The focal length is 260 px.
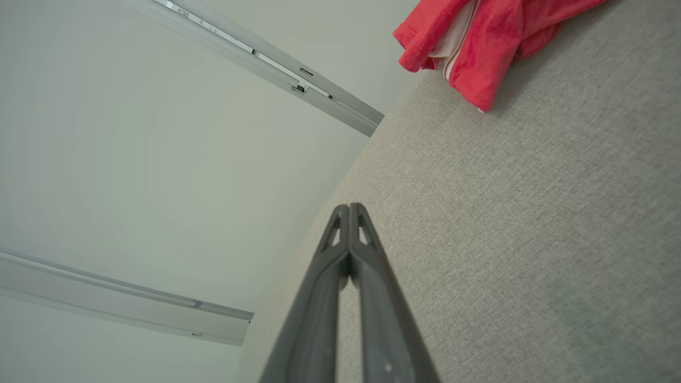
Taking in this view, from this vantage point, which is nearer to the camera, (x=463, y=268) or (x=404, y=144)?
(x=463, y=268)

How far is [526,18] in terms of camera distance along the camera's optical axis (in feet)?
0.55

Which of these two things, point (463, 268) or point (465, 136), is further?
point (465, 136)

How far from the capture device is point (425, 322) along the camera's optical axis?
19.1 centimetres

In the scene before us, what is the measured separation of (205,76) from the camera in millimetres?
638

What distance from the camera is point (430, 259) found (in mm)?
208

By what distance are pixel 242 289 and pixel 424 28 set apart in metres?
1.13

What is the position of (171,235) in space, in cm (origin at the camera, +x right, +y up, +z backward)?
(-59.0, -15.9, -90.2)

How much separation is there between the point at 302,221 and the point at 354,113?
406mm

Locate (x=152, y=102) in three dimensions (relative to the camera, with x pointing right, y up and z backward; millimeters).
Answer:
(-480, 225, -657)

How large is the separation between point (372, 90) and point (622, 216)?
24.78 inches

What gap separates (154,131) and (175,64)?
0.645ft

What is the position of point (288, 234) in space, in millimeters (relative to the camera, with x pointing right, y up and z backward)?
(-185, -160, -937)

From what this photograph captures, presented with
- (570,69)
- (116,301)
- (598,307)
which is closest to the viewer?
(598,307)

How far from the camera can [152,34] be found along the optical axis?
1.892 ft

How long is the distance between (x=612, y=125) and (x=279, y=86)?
0.65 m

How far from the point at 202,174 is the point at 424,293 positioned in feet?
2.51

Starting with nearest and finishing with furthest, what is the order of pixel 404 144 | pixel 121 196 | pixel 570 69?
pixel 570 69 → pixel 404 144 → pixel 121 196

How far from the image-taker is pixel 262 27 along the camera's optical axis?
0.59 m

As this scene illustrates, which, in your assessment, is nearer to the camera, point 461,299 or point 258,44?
point 461,299

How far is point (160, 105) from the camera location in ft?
2.18

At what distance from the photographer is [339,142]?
75.7 cm

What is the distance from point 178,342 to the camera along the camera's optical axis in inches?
39.60
